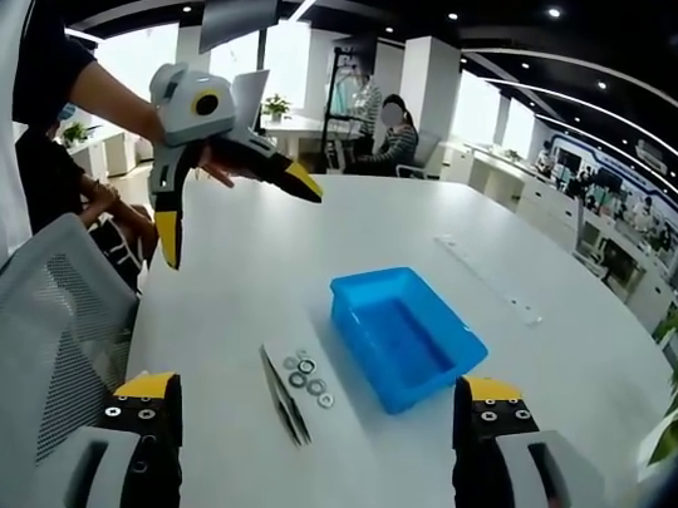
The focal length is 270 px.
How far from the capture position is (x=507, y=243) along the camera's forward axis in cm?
63.0

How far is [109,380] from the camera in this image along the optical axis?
18.5cm

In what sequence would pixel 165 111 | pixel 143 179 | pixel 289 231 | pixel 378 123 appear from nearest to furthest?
pixel 165 111
pixel 289 231
pixel 378 123
pixel 143 179

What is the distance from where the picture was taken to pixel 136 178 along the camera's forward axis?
9.057 ft

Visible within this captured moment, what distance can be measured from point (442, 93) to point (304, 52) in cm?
231.5

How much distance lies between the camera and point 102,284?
22.9 cm

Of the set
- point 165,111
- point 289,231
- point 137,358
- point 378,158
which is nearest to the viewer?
point 165,111

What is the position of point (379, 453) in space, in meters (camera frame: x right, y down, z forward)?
(0.040, 0.178, 0.187)

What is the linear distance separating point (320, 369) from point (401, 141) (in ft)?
7.14

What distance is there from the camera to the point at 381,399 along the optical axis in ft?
0.77

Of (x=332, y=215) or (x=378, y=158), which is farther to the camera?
(x=378, y=158)

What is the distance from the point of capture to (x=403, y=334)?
0.32 meters

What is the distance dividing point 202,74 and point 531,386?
0.52m

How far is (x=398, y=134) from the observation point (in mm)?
2104

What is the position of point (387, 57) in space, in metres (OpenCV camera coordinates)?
(0.903, -3.420, 3.633)

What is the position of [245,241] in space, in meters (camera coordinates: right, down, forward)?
(-0.166, -0.023, 0.451)

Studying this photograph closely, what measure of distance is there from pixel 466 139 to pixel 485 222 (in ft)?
15.71

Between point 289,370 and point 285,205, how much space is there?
0.43 m

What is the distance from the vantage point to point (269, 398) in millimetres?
222

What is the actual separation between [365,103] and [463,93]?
322.4 cm

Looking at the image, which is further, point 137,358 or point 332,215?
point 332,215

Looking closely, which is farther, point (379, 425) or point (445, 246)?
point (445, 246)

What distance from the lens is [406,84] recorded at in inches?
146.94
